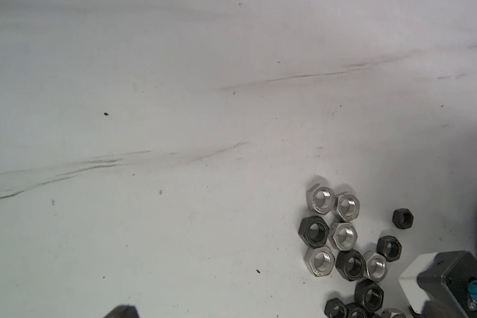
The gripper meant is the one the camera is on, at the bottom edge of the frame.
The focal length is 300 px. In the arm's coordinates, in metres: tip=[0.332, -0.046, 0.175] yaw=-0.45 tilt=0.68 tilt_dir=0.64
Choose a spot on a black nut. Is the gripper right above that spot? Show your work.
Black nut: pixel (314, 227)
Spot straight below the gripper: (200, 236)
Offset right in the picture ≈ 0.102 m
Offset up in the picture ≈ 0.002 m
Picture right, in the arm's axes = (cos(yaw), sin(yaw)) = (cos(-0.45), sin(-0.45)) = (0.900, -0.435)
Picture up, in the arm's axes = (-sin(yaw), cos(yaw)) = (0.435, 0.900)
Move = offset right × picture right + offset up × picture up = 0.102 × (0.900, -0.435) + 0.002 × (0.435, 0.900) = (0.093, -0.043) m
New position = tip + move = (0.332, -0.046) + (0.093, -0.043) = (0.425, -0.089) m
Distance to move = √(0.093² + (-0.043)²) = 0.102 m
Lined up (within 0.02 m)? 0.102 ≥ 0.02, so no
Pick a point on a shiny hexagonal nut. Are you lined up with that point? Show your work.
Shiny hexagonal nut: pixel (319, 258)
Spot straight below the gripper: (200, 236)
Offset right in the picture ≈ 0.107 m
Offset up in the picture ≈ -0.024 m
Picture right, in the arm's axes = (cos(yaw), sin(yaw)) = (cos(-0.45), sin(-0.45)) = (0.900, -0.435)
Picture up, in the arm's axes = (-sin(yaw), cos(yaw)) = (0.435, 0.900)
Move = offset right × picture right + offset up × picture up = 0.107 × (0.900, -0.435) + (-0.024) × (0.435, 0.900) = (0.086, -0.068) m
New position = tip + move = (0.332, -0.046) + (0.086, -0.068) = (0.418, -0.114) m
Distance to move = √(0.086² + (-0.068)²) = 0.110 m
Lined up (within 0.02 m)? 0.110 ≥ 0.02, so no
